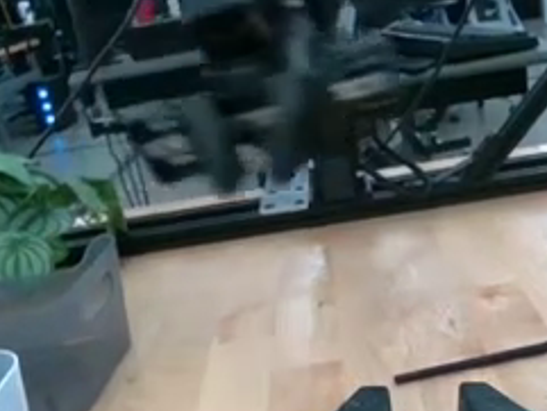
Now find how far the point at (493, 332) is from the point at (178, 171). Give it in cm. Around 24 centimetres
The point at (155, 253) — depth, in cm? Around 77 centimetres
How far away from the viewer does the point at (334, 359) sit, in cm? Around 49 centimetres
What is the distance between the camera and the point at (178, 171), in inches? Around 20 inches
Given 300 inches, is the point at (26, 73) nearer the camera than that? Yes
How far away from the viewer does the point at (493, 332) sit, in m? Around 0.48 metres
